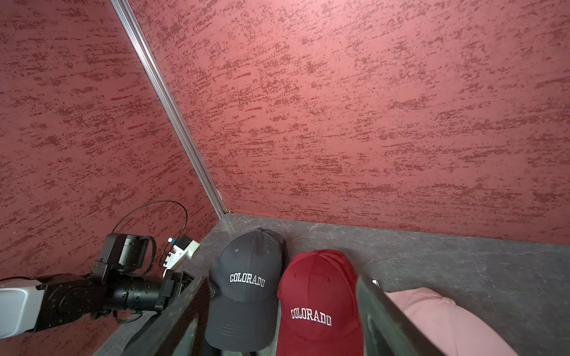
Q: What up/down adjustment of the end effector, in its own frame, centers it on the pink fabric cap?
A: 23.1 cm down
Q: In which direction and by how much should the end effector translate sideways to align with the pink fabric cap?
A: 25.4 cm right
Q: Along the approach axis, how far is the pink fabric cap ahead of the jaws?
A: 10.0 cm
